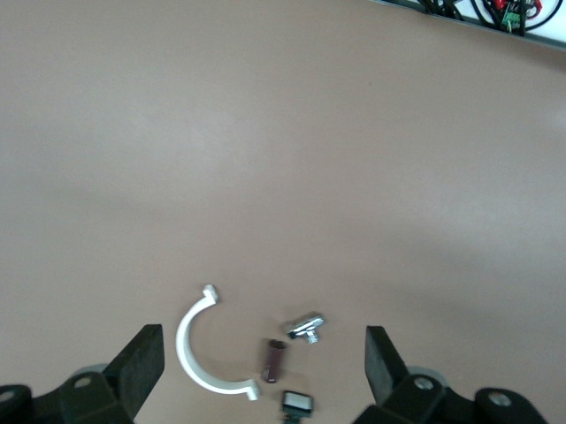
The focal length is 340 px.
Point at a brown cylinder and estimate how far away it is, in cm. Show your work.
Location: (276, 346)
Edges: (267, 382), (278, 340)
Size in pixels = √((278 - 267)² + (382 - 340)²) = 43 px
Actual size ≈ 6.7 cm
Depth = focal length × actual size / size in pixels = 340 × 6.7 / 43 = 53.0 cm
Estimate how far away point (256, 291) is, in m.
0.558
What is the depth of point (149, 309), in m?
0.572
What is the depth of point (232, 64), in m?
0.527
